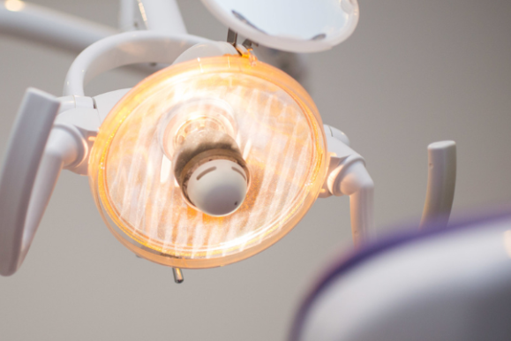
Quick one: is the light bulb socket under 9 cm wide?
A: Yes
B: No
A: Yes
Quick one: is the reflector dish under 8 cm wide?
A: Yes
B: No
B: No
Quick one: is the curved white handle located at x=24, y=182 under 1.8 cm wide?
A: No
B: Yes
A: No
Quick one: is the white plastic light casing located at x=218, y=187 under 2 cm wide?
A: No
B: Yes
A: No
